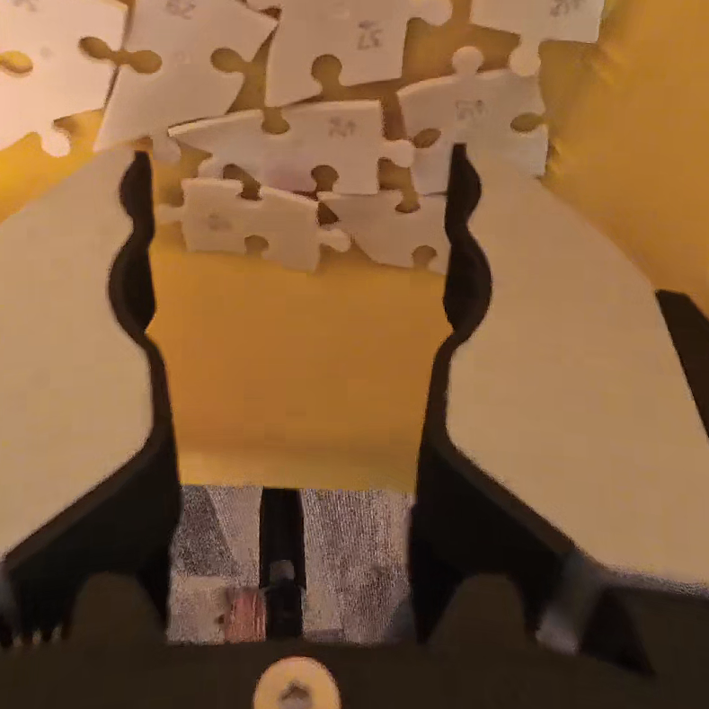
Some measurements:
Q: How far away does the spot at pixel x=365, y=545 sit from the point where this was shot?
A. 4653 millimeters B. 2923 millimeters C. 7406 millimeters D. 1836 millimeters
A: D
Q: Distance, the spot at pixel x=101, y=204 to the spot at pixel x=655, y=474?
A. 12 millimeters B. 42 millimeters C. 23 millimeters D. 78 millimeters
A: D
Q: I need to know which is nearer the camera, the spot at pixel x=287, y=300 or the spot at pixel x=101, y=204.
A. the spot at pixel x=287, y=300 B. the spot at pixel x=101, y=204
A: B
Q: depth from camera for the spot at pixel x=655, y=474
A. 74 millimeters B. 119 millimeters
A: A
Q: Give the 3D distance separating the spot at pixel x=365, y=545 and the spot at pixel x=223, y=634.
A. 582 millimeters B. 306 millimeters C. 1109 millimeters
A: A
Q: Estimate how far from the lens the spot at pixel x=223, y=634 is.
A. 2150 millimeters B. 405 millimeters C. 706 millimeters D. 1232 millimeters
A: A
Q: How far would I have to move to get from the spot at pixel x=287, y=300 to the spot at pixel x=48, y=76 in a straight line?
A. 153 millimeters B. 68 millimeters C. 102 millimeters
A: B
